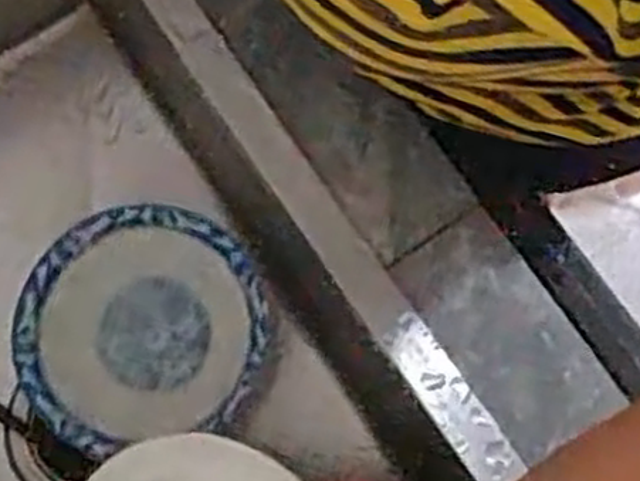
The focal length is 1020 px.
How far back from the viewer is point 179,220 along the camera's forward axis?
659 millimetres

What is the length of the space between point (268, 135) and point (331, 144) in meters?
0.03

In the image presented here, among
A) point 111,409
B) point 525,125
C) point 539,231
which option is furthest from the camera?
point 111,409

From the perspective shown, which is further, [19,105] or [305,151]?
[19,105]

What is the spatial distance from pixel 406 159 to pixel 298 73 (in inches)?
2.86

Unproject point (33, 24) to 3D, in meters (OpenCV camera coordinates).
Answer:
(-0.203, -0.153, 0.720)

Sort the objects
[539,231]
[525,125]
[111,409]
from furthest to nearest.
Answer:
[111,409] > [539,231] > [525,125]

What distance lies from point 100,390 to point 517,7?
1.571ft

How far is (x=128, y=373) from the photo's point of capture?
26.87 inches

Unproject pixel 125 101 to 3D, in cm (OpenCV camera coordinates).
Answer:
(-14.0, -10.0, 73.2)

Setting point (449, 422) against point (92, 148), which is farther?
point (92, 148)

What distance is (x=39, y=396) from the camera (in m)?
0.65

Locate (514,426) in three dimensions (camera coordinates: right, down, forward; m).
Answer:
(0.094, 0.090, 0.500)

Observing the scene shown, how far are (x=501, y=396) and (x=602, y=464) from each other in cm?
12.4

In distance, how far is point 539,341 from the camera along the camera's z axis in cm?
51.2

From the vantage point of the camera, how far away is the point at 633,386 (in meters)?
0.51

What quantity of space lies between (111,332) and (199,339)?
58mm

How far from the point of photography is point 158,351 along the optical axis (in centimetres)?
69.0

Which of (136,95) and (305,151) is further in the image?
(136,95)

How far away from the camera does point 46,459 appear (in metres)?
0.69

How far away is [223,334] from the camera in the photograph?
69.8 centimetres

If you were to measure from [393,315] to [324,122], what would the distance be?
10.6 cm

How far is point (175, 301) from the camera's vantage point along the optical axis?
2.298ft
